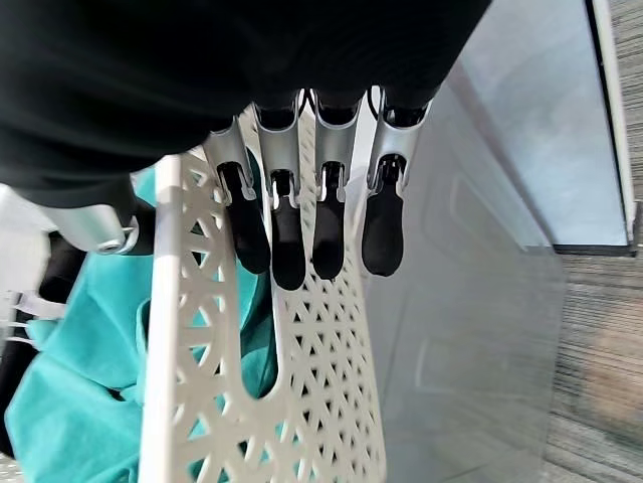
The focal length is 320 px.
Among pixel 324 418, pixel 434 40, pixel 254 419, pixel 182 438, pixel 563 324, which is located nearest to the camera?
pixel 434 40

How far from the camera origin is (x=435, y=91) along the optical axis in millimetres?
83

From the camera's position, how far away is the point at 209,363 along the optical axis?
11.1 cm

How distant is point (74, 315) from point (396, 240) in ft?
0.73

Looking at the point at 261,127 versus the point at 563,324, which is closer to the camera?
the point at 261,127

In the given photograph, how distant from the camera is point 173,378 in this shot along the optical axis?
98 mm

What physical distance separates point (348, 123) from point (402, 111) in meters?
0.03

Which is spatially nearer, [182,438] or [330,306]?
[182,438]

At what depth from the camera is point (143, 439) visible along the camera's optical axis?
9.3 cm

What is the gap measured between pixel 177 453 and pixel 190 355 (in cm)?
2.7

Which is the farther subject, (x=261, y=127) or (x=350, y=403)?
(x=350, y=403)

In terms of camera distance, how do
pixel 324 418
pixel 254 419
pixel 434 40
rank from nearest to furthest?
1. pixel 434 40
2. pixel 254 419
3. pixel 324 418

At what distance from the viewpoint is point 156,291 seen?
0.11 metres

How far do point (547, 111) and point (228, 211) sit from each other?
19.25 inches

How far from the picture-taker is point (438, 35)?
0.06m

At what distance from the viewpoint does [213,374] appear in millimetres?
112

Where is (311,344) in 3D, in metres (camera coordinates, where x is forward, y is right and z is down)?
(0.170, 0.004, 0.047)

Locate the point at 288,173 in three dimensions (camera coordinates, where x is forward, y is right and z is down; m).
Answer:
(0.114, -0.006, -0.030)

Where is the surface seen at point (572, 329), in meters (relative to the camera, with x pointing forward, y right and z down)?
(0.797, 0.672, 0.185)

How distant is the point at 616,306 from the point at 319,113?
3.333 ft

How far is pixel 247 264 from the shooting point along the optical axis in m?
0.13

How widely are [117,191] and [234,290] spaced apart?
0.202 ft

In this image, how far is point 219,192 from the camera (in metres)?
0.11
